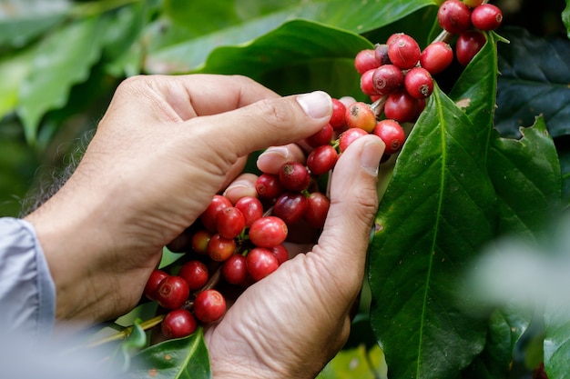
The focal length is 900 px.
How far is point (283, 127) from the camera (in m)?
0.36
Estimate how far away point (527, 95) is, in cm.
39.8
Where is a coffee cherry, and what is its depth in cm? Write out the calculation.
Position in the image: (268, 232)
Endpoints: (249, 235), (287, 228)
Apparent size = √((287 − 249)² + (235 − 228)²) = 39 px
Physical size ≈ 1.5 cm
Depth = focal length × physical size / apparent size = 900 × 1.5 / 39 = 34.6 cm
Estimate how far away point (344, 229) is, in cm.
35.7
